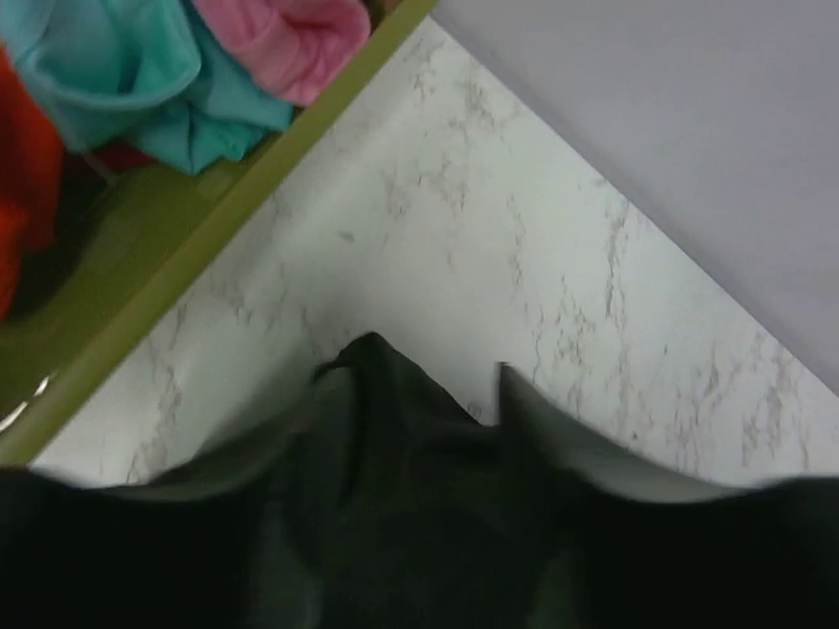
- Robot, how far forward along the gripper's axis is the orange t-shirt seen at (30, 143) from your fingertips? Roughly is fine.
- 9cm or so.
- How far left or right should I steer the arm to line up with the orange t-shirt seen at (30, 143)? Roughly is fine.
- My estimate is 15cm left.
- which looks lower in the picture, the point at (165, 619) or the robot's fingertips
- The point at (165, 619) is lower in the picture.
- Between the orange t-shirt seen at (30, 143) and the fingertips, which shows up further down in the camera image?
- The fingertips are further down in the camera image.
